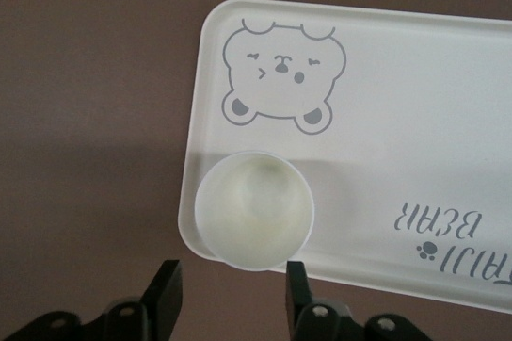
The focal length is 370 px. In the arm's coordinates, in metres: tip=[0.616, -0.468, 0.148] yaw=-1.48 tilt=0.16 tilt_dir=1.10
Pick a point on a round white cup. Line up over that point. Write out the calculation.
Round white cup: at (255, 206)
Going straight down, the gripper lands at: (267, 226)
Offset right in the image ~ -0.010 m
Offset up in the image ~ 0.017 m
Image right, in the arm's axes = (cos(yaw), sin(yaw)) = (cos(-1.48), sin(-1.48)) = (0.091, -0.996)
Image up, in the arm's axes = (-sin(yaw), cos(yaw)) = (0.996, 0.091)
Move = offset right * image right + offset up * image up = -0.010 * (0.091, -0.996) + 0.017 * (0.996, 0.091) = (0.016, 0.012) m
New position = tip + move = (0.616, -0.468) + (0.016, 0.012) = (0.632, -0.456) m
Length of the move = sqrt(0.016**2 + 0.012**2) = 0.02000 m
Lined up already (within 0.02 m)? 0.02000 >= 0.02, so no
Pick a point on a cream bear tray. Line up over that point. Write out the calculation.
Cream bear tray: at (412, 118)
Going straight down, the gripper lands at: (267, 226)
Offset right in the image ~ 0.120 m
Offset up in the image ~ 0.089 m
Image right, in the arm's axes = (cos(yaw), sin(yaw)) = (cos(-1.48), sin(-1.48)) = (0.091, -0.996)
Image up, in the arm's axes = (-sin(yaw), cos(yaw)) = (0.996, 0.091)
Move = offset right * image right + offset up * image up = 0.120 * (0.091, -0.996) + 0.089 * (0.996, 0.091) = (0.100, -0.111) m
New position = tip + move = (0.616, -0.468) + (0.100, -0.111) = (0.716, -0.579) m
Length of the move = sqrt(0.100**2 + (-0.111)**2) = 0.149 m
Lined up already (within 0.02 m)? 0.149 >= 0.02, so no
